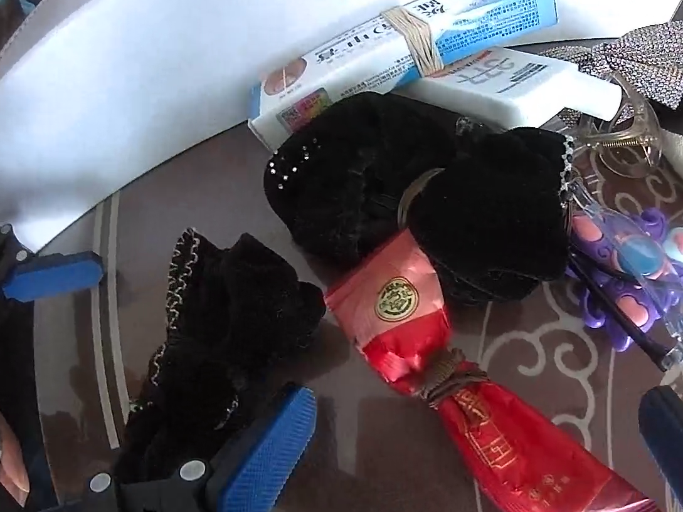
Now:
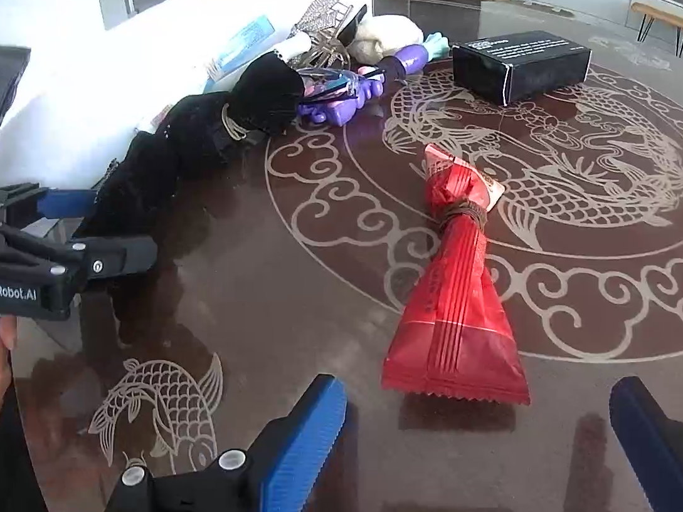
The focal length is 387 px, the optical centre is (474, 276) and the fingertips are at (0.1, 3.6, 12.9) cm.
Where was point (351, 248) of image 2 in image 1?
out of view
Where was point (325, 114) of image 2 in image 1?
[604, 319]
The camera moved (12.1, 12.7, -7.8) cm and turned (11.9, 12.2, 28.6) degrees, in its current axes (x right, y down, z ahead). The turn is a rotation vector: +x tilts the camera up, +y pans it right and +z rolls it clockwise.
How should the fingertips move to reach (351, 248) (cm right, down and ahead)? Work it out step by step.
Same point in image 1: out of view, so can't triangulate
Depth by eye ≈ 16.2 cm
Right of the camera ≈ -5.3 cm
Down from the camera ≈ -1.2 cm
From the fingertips = (right, down, depth) − fingertips = (-5.3, -1.2, 16.2) − (0.1, 3.6, 12.9) = (-5.4, -4.8, 3.3) cm
Between the fingers? no
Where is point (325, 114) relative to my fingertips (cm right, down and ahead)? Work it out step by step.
Same point in image 1: (604, 319)
Lens distortion: too large to triangulate
Depth by eye ≈ 21.5 cm
Right of the camera ≈ -9.3 cm
Down from the camera ≈ -10.2 cm
From the fingertips = (right, down, depth) − fingertips = (-9.3, -10.2, 21.5) − (0.1, 3.6, 12.9) = (-9.4, -13.8, 8.6) cm
Between the fingers? no
